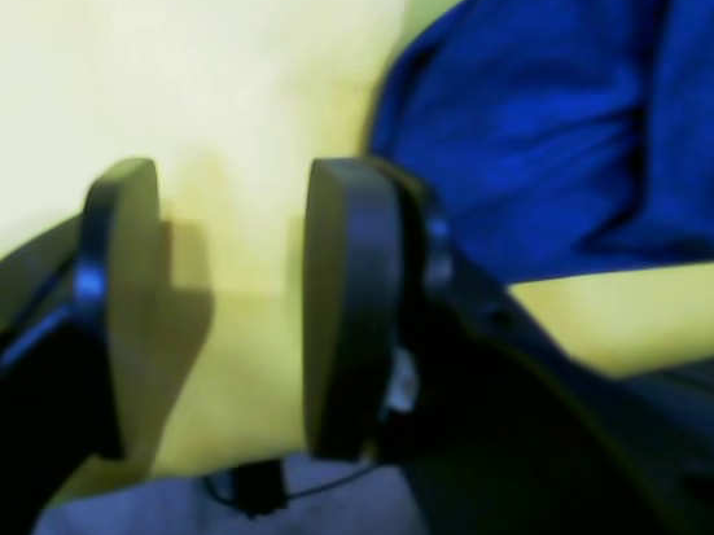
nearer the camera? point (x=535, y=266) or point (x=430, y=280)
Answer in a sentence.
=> Point (x=430, y=280) is closest.
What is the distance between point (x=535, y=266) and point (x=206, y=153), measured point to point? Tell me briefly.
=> Somewhere around 9.5 cm.
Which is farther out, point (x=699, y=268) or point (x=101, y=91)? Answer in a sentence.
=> Point (x=699, y=268) lies farther out.
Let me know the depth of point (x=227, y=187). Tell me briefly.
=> 15.2 cm or so.
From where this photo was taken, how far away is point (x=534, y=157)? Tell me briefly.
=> Around 18.8 cm.
